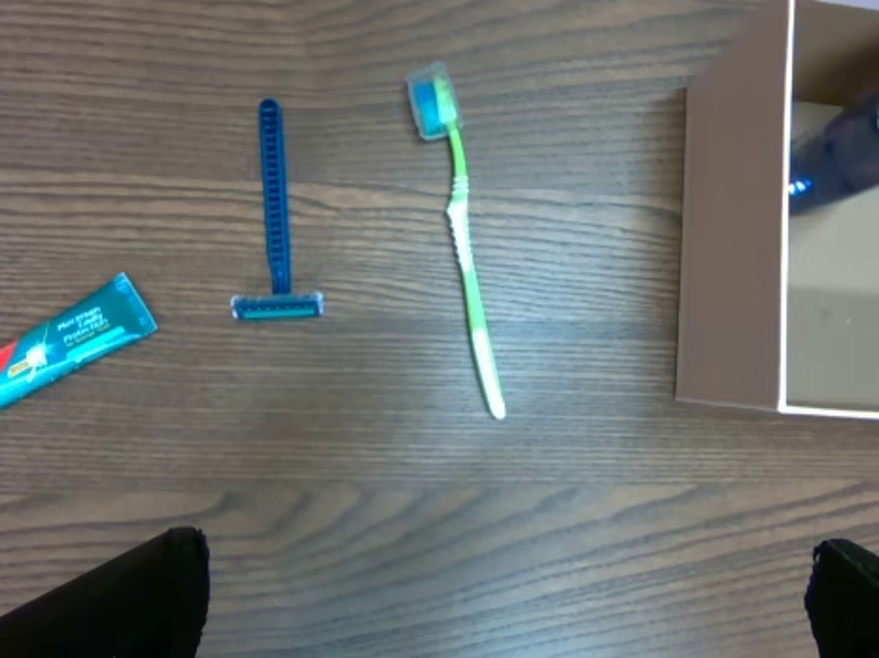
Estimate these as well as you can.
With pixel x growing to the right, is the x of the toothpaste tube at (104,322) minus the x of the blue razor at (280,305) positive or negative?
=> negative
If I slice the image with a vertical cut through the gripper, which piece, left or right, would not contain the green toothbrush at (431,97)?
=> right
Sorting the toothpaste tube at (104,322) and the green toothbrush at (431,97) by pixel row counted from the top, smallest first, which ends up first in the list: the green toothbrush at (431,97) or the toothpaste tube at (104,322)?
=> the green toothbrush
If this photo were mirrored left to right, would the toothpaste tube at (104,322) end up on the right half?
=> yes
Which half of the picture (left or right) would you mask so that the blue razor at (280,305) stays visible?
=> right
